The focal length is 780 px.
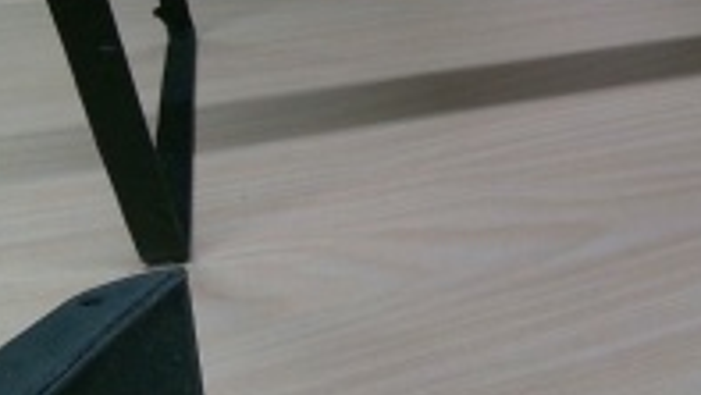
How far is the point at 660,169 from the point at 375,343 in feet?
0.390

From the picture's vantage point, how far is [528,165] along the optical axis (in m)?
0.253

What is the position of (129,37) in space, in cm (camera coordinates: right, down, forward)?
(-10.2, -7.5, 40.3)

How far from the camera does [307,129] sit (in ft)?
0.961

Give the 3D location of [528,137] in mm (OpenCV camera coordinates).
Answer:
(63, -22, 270)

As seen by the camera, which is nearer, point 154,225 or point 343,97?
point 154,225

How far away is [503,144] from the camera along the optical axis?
26.8 centimetres

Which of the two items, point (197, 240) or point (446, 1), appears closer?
point (197, 240)

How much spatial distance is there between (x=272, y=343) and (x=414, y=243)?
52 millimetres

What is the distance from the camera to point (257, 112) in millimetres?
312

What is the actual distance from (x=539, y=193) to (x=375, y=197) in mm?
51

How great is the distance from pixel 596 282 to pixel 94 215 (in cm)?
15.4

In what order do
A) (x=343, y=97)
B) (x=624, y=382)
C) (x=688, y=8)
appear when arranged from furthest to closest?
1. (x=688, y=8)
2. (x=343, y=97)
3. (x=624, y=382)

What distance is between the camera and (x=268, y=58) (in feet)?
1.180

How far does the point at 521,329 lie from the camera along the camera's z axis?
7.20 inches

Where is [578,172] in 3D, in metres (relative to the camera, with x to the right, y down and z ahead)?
(0.074, -0.008, 0.244)

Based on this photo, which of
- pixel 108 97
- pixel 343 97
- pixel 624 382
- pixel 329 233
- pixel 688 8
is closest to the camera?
pixel 624 382

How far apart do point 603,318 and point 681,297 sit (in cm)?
2.3

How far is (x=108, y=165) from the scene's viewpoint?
0.206m

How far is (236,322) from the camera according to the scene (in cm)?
20.0

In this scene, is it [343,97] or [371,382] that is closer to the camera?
[371,382]

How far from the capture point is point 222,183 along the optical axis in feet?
0.865

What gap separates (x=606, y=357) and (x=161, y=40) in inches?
11.26
